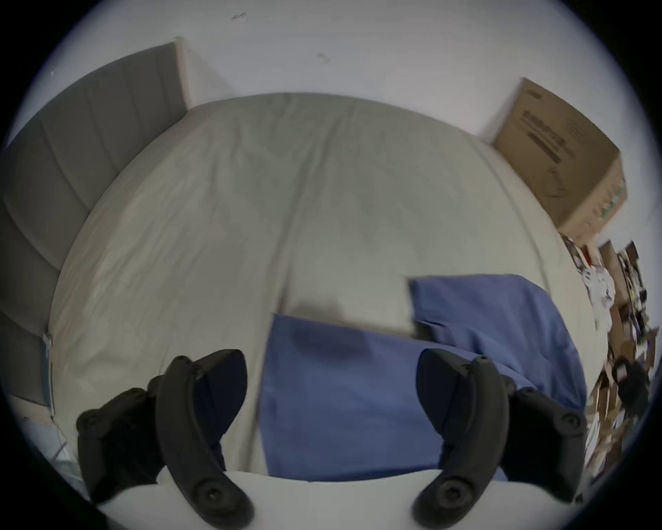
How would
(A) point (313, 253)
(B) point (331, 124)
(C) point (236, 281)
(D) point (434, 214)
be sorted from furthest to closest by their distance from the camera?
(B) point (331, 124) > (D) point (434, 214) > (A) point (313, 253) > (C) point (236, 281)

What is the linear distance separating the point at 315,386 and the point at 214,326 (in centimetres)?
10.8

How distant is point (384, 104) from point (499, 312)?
82.0cm

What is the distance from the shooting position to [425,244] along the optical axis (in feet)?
0.786

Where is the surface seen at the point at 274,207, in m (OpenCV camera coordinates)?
(-0.073, -0.075, 0.239)

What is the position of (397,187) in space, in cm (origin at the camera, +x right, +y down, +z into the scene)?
(10.7, -12.7, 29.2)

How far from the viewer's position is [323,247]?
21.7cm

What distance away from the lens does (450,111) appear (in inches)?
23.75

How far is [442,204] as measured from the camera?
11.44 inches

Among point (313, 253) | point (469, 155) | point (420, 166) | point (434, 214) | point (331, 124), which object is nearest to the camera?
point (313, 253)

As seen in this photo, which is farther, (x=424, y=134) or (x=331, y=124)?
(x=424, y=134)

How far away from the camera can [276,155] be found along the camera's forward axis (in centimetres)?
30.4

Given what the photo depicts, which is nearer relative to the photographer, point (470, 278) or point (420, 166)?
point (470, 278)

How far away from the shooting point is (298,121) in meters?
0.397

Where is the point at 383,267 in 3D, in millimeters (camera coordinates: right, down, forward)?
(58, 1, 214)

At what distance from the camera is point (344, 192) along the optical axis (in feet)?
0.882

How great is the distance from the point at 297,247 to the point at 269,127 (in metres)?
0.356

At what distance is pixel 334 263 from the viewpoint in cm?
20.9

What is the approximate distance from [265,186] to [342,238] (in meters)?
0.139

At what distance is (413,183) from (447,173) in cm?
13.7

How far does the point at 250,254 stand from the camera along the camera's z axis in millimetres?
203

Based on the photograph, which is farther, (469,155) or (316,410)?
(469,155)

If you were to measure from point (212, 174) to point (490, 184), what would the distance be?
645mm
